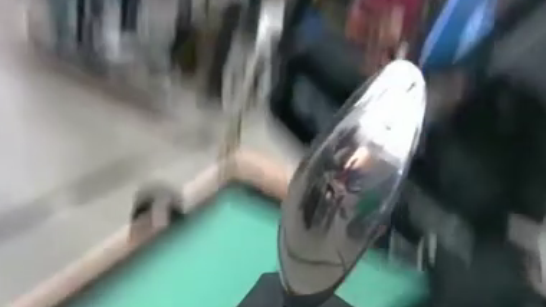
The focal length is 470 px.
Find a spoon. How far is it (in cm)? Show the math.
Pixel: (352, 178)
Opposite edges: (299, 165), (395, 200)
Apparent size = √((395 - 299)² + (200 - 165)²) = 102 px
Actual size ≈ 1.5 cm
Depth = focal length · actual size / apparent size = 470 · 1.5 / 102 = 6.9 cm
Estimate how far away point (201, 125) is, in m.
3.511
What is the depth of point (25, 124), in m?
2.785
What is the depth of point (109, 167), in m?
2.588
